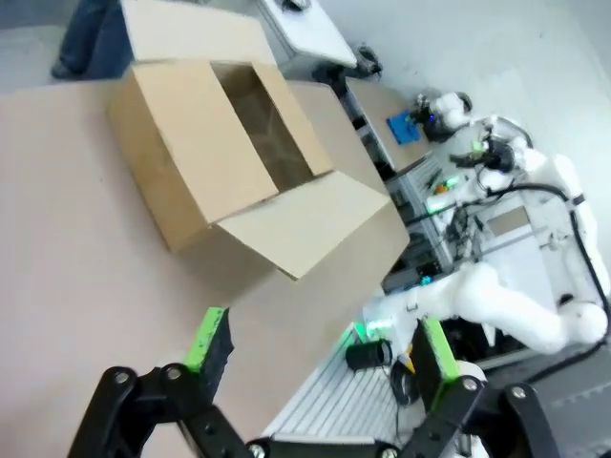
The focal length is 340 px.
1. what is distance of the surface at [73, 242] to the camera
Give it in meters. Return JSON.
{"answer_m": 0.368}
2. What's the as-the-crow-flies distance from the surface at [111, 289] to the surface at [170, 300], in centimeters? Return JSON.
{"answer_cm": 8.5}
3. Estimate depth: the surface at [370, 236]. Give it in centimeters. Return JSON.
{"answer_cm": 93.7}
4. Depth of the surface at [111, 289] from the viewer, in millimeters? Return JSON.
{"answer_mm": 384}
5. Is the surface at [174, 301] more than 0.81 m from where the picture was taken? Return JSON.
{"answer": false}
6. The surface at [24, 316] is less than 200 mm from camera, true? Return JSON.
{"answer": false}
